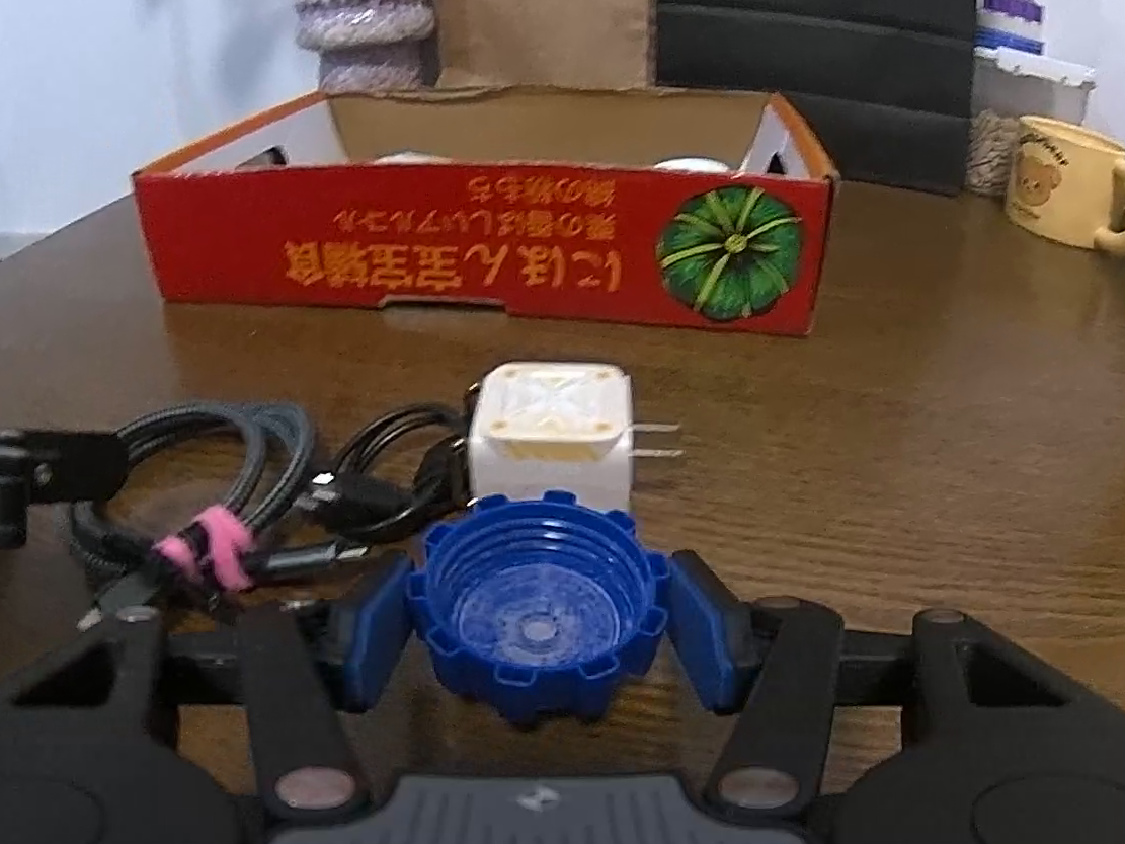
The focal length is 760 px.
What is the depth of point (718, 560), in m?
0.202
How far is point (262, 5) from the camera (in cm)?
74.3
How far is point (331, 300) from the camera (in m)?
0.345
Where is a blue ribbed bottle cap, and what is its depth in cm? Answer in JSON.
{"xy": [537, 616], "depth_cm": 13.8}
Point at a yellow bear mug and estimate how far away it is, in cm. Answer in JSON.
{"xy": [1066, 196], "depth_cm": 42.0}
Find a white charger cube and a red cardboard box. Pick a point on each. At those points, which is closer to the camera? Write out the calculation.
White charger cube: pixel (552, 434), depth ~ 19.9 cm
Red cardboard box: pixel (484, 256), depth ~ 31.8 cm
Comparison: 19.9 < 31.8
Closer: white charger cube
